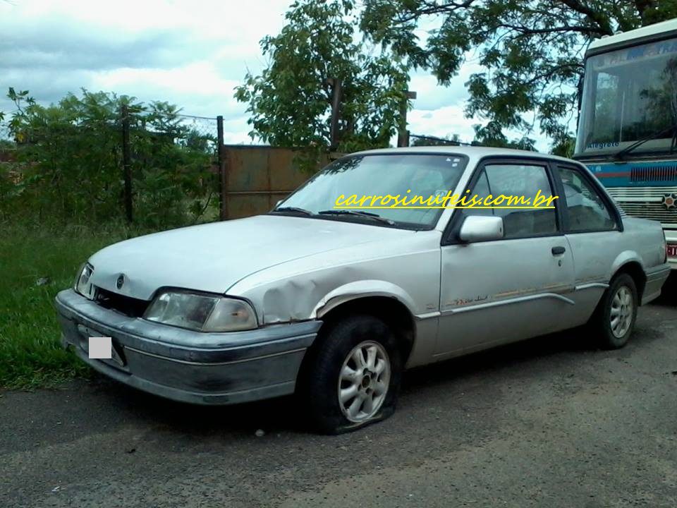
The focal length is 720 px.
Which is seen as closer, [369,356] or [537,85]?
[369,356]

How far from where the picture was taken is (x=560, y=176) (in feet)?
17.5

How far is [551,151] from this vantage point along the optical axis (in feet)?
50.1

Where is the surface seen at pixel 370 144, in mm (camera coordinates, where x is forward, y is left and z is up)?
(8977, -397, 1350)

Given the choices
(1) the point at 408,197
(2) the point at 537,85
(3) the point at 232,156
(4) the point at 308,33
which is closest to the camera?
(1) the point at 408,197

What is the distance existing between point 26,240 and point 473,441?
6.62 meters

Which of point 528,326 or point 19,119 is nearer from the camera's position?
point 528,326

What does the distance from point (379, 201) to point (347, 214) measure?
0.74 feet

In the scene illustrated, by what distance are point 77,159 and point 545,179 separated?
22.4ft

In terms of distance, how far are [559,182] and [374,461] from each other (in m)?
2.74

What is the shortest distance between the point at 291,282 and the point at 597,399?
7.46 ft

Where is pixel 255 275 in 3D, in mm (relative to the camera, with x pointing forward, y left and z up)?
(3498, 400, -104)

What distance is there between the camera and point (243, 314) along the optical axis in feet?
11.2

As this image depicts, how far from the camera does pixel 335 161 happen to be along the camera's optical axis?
545 centimetres

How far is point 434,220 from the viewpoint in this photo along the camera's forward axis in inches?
169

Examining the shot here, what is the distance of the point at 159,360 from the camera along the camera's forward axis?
11.2 feet

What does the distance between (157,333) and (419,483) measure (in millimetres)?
1410

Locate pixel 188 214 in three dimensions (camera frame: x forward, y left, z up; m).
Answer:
(10.46, 2.16, 0.58)

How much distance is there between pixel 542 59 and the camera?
50.7 feet

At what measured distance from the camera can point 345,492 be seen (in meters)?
3.23

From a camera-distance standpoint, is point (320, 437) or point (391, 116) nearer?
point (320, 437)

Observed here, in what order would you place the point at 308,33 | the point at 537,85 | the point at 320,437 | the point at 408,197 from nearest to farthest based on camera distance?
the point at 320,437, the point at 408,197, the point at 308,33, the point at 537,85

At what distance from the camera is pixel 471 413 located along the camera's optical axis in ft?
14.0
